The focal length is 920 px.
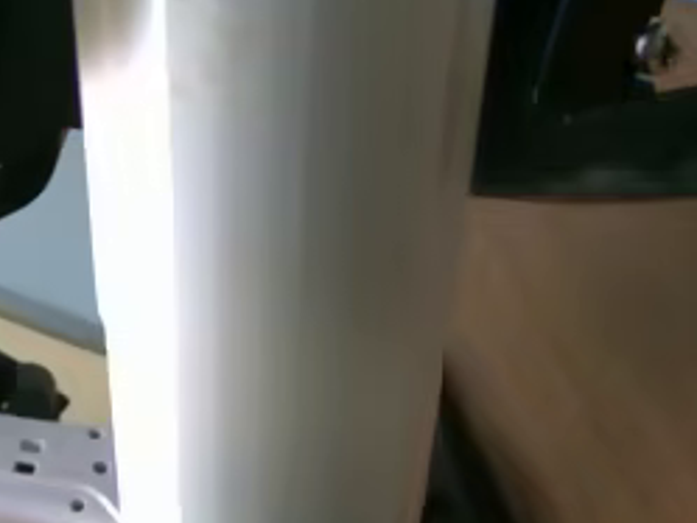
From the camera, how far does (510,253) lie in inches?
22.60

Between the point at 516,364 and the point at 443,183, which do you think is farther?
the point at 516,364

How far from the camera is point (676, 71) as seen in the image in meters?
0.489

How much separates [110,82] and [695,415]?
0.369 metres

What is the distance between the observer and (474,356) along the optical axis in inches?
22.24

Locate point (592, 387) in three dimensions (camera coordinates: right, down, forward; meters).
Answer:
(0.116, 0.061, 0.452)

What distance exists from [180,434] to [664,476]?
1.186ft

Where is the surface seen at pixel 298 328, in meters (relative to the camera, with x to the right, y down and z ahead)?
(-0.003, 0.004, 0.058)

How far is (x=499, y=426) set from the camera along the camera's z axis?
51.3 centimetres

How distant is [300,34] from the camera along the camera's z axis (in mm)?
51

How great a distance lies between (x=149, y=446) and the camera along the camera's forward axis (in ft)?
0.215

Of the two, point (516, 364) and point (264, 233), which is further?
point (516, 364)

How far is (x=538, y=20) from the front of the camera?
0.138m

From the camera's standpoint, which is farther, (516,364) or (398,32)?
(516,364)

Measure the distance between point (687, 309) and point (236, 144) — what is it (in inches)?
15.43

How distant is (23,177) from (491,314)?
15.04 inches

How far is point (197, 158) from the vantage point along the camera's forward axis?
0.179ft

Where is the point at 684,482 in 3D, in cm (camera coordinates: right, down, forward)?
(13.3, 8.9, 37.6)

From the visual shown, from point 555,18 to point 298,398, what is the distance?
0.092 metres

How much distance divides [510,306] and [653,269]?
11.7cm

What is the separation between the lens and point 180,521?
6.6cm
